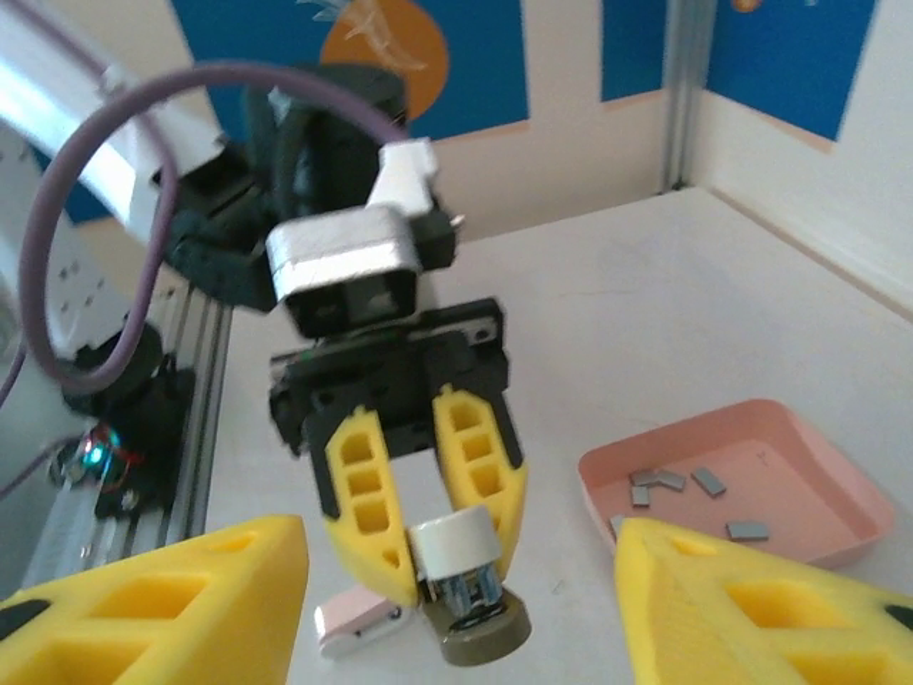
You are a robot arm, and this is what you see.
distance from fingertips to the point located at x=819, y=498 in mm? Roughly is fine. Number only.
437
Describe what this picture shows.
A robot arm with a yellow-fingered gripper holds a small object with a white top over a white surface, near a pink container with small grey pieces in it.
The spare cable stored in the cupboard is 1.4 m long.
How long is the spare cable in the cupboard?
1.4 m
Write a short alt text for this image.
A robot gripper with yellow fingers holding a small part above a white work surface.
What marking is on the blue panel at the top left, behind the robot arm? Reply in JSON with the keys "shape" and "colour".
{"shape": "circle", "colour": "orange"}
